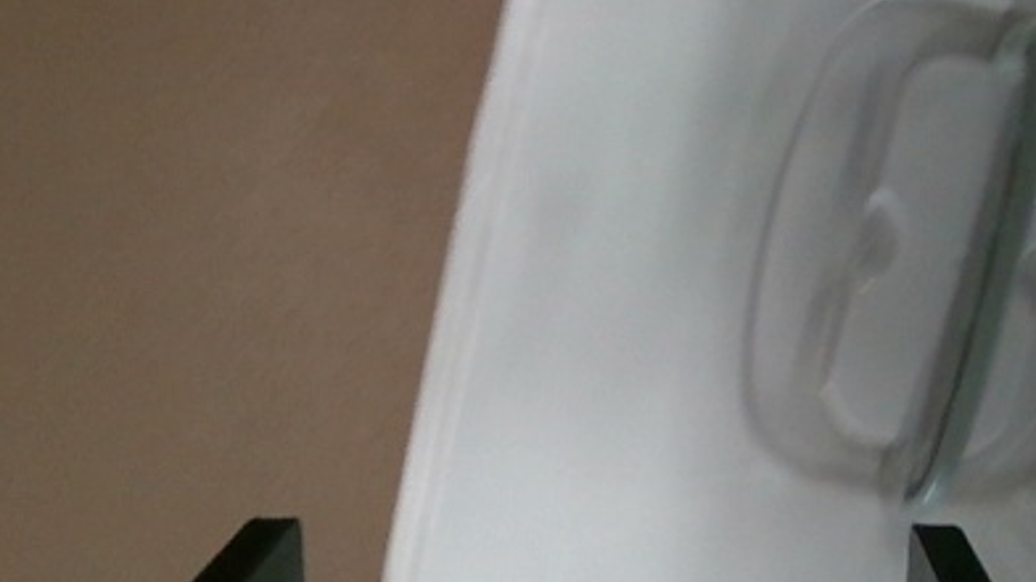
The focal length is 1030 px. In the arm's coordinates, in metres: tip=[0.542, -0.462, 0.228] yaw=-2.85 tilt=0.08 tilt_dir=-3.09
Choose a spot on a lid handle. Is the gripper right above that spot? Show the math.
Lid handle: at (1002, 242)
Where the gripper would land: (606, 384)
Error right in the picture ≈ 0.097 m
Error up in the picture ≈ 0.031 m
Picture right, in the arm's axes = (cos(yaw), sin(yaw)) = (cos(-2.85), sin(-2.85)) = (-0.958, -0.287)
Picture up, in the arm's axes = (-sin(yaw), cos(yaw)) = (0.287, -0.958)
Move = error right · picture right + error up · picture up = 0.097 · (-0.958, -0.287) + 0.031 · (0.287, -0.958) = (-0.084, -0.058) m
Goal = tip + move = (0.542, -0.462) + (-0.084, -0.058) = (0.458, -0.520) m
Distance to move = √((-0.084)² + (-0.058)²) = 0.102 m
Lined up (within 0.02 m)? 0.102 ≥ 0.02, so no
